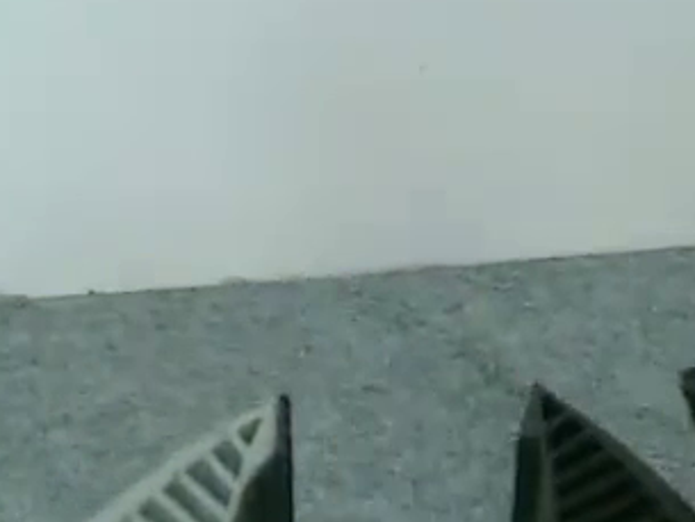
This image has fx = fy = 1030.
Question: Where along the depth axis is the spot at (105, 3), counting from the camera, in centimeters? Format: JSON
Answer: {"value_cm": 45.4}

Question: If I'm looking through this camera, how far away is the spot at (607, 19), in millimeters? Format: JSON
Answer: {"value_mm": 556}

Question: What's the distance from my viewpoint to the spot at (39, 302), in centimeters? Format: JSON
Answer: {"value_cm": 50.6}

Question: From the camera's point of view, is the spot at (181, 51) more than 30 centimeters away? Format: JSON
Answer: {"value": true}

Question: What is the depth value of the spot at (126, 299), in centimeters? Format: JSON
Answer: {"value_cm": 51.4}

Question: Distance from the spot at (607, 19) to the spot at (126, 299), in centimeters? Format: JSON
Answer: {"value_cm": 29.6}

